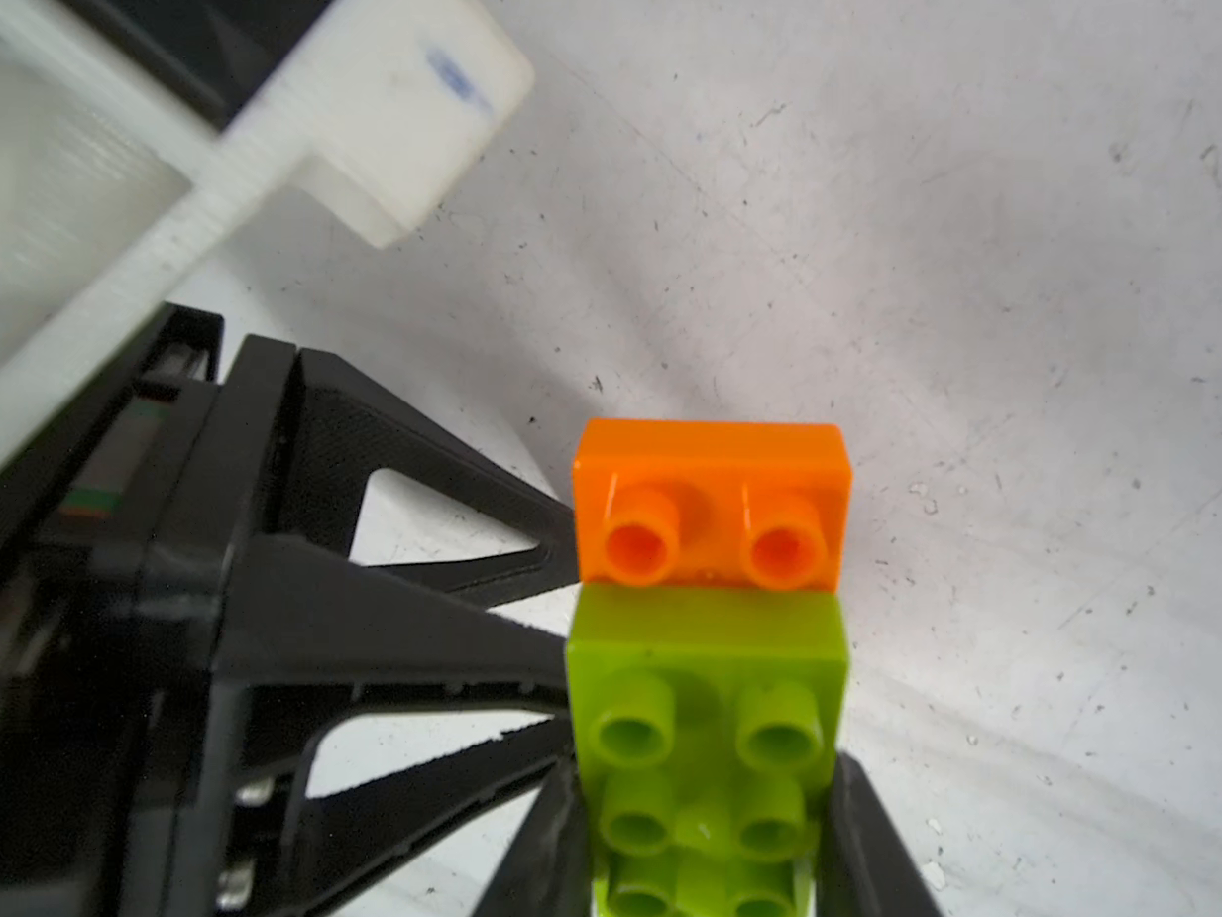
Give me a length estimate for the orange brick at x=712, y=501. Somewhere around 3.3 centimetres.
What's the range from the camera to the long lime brick at x=706, y=706? Somewhere near 7.9 centimetres.
Need depth of the orange brick at x=712, y=501 from the camera. Maybe 8.0 centimetres.
